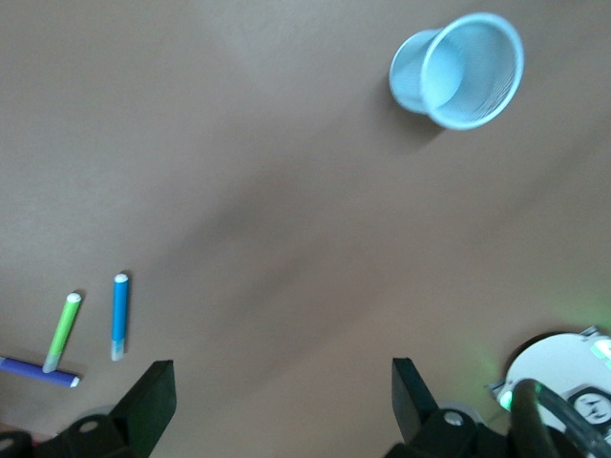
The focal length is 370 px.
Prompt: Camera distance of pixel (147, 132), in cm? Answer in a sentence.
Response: Looking through the camera, pixel (147, 132) is about 40.1 cm away.

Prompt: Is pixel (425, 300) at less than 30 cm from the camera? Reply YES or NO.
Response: NO

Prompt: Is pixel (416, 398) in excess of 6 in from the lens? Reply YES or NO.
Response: NO

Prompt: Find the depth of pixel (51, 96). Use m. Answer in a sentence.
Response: Pixel (51, 96) has a depth from the camera of 0.380 m.

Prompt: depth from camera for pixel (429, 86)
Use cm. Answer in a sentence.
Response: Pixel (429, 86) has a depth from the camera of 39.6 cm.

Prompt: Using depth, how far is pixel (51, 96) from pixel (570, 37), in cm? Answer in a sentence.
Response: The actual distance between pixel (51, 96) and pixel (570, 37) is close to 55.5 cm.

